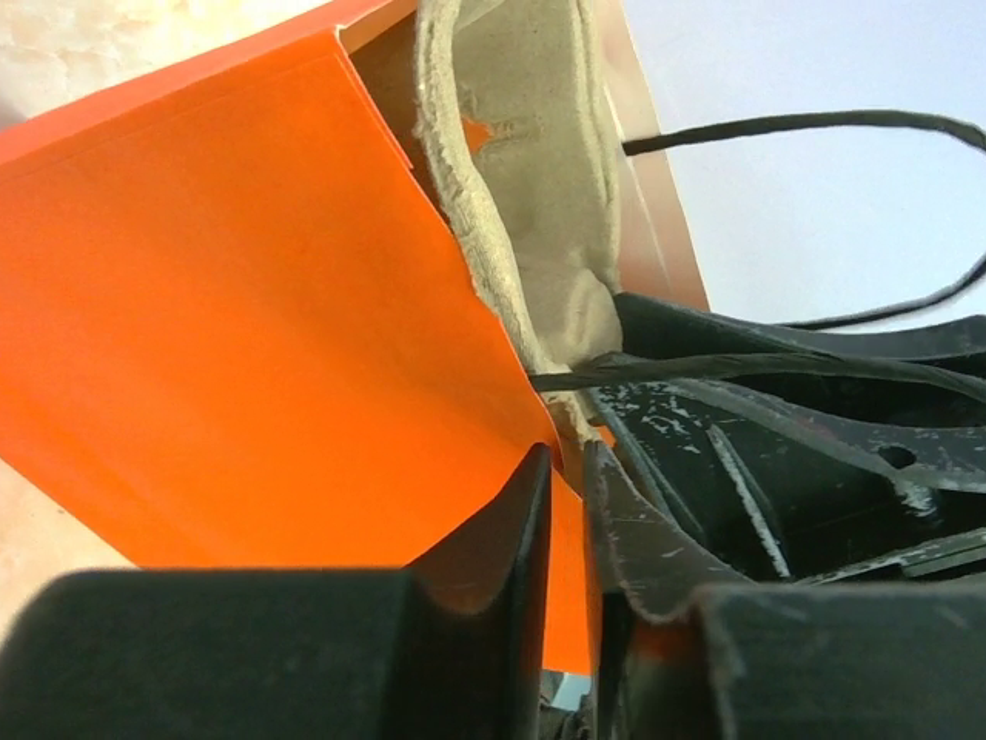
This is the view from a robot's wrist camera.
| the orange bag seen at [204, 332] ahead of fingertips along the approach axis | 3 cm |
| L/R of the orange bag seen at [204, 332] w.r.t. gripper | Left |
